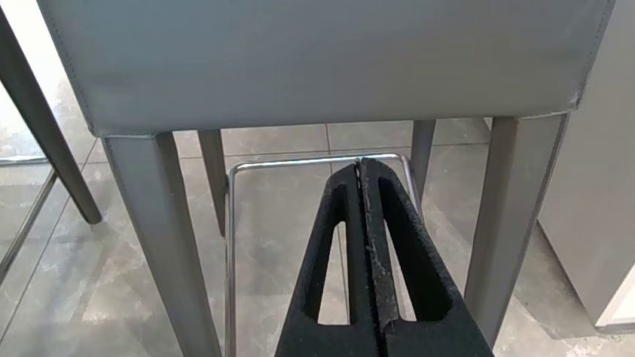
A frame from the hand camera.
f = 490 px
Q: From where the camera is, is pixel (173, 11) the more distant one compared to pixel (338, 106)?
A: No.
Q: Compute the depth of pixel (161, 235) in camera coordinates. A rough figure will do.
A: 444 mm.
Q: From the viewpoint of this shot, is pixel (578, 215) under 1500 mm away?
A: Yes.
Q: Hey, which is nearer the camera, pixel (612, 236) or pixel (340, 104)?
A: Pixel (340, 104).
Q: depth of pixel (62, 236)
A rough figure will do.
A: 1031 mm.
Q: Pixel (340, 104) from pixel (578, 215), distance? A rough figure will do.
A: 568 mm.
